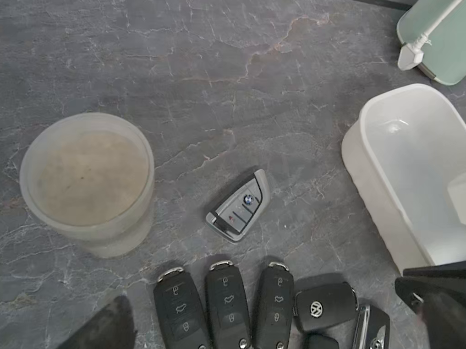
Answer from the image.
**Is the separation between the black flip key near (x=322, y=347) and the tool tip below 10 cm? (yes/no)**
no

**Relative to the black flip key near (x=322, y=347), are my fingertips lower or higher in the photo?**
higher

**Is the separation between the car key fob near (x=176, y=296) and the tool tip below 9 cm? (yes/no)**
no

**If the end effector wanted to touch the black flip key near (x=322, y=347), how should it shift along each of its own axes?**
right by 4.0 cm, down by 19.7 cm, forward by 10.4 cm

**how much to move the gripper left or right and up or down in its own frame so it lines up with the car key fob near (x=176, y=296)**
left by 8.3 cm, down by 13.6 cm

